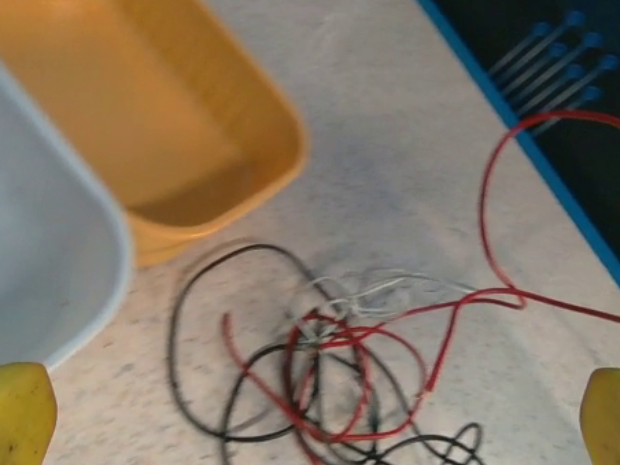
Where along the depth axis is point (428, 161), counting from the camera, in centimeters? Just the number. 55
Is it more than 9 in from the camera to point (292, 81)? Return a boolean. True
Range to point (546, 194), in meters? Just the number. 0.66
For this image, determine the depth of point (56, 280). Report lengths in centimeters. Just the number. 28
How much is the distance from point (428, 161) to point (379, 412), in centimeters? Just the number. 28
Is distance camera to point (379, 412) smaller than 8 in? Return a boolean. False
